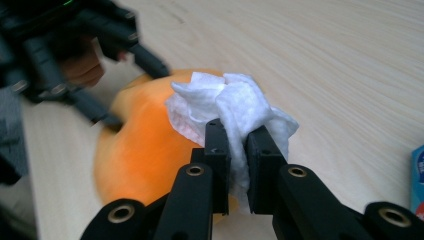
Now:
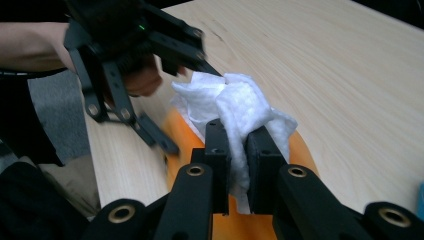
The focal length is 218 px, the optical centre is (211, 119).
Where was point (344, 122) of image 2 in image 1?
[322, 94]
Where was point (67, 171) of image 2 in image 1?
[16, 190]
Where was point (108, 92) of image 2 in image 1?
moved
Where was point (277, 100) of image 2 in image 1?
hidden
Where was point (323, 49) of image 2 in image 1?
[294, 19]
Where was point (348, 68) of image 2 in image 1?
[322, 35]
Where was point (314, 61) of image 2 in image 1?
[284, 32]
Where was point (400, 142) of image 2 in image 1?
[385, 108]
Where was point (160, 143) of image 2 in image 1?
moved
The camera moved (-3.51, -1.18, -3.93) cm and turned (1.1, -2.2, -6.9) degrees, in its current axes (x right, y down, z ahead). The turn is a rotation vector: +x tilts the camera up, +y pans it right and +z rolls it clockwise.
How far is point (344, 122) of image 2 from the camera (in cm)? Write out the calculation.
Same point in image 1: (322, 94)
Lens distortion: small
With the camera's turn undone = (322, 94) rotated by (-1.1, 2.2, 6.9) degrees = (335, 112)
Shift in y = 112 − 122 = -10 px
Pixels from centre = 112 − 119 = -7 px
Depth = (focal length × move down − pixels from centre × move ahead) ÷ shift = (218 × (-1.18) − (-7) × (-3.93)) ÷ (-10) = (-257.24 − 27.51) ÷ (-10) = -284.75 ÷ (-10) = 28.5 cm
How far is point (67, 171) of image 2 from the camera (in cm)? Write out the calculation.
Same point in image 1: (16, 190)
Lens distortion: small
With the camera's turn undone = (16, 190) rotated by (-1.1, 2.2, 6.9) degrees = (23, 169)
Shift in x = 23 − 67 = -44 px
Pixels from centre = 23 − 211 = -188 px
Depth = (focal length × move right − pixels from centre × move ahead) ÷ shift = (218 × (-3.51) − (-188) × (-3.93)) ÷ (-44) = (-765.18 − 738.84) ÷ (-44) = -1504.02 ÷ (-44) = 34.2 cm
